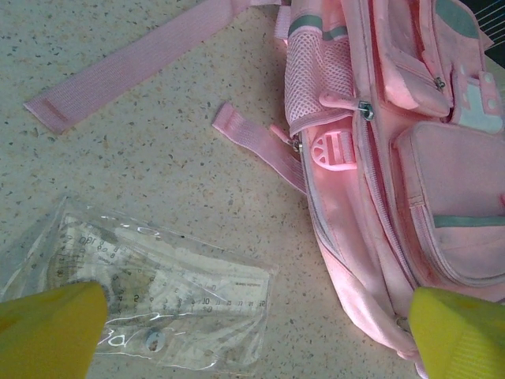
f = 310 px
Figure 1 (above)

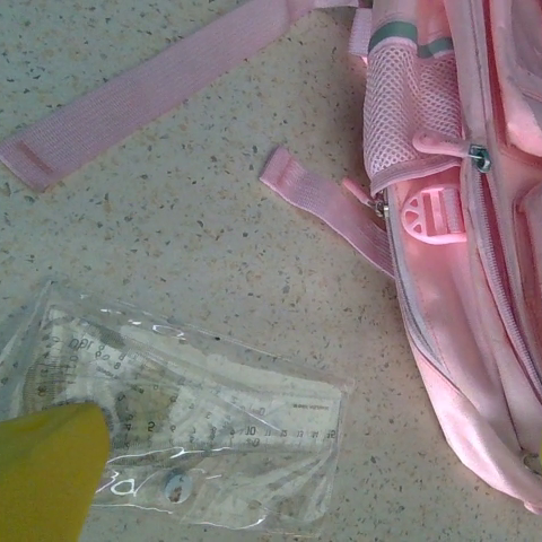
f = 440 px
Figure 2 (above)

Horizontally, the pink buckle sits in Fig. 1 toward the right.
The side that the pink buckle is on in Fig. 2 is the right.
